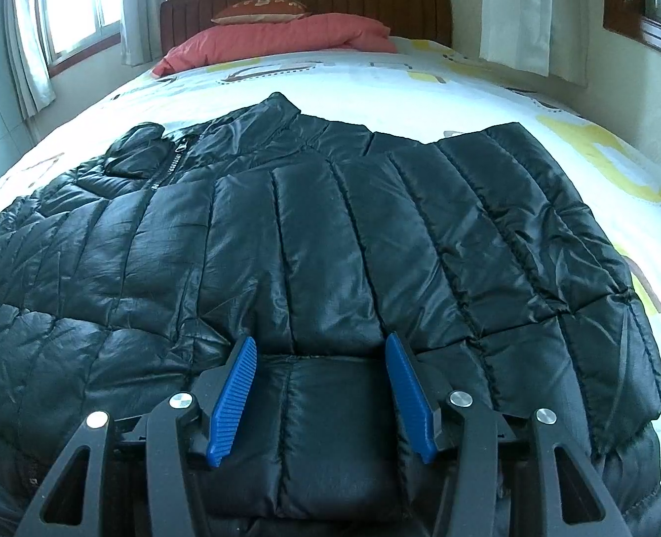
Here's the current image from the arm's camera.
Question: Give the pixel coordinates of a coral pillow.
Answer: (278, 36)

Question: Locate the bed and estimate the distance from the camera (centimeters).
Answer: (465, 83), 51.9cm

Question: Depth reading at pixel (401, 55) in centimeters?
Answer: 77.8cm

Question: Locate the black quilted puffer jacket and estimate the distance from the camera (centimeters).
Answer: (317, 242), 13.8cm

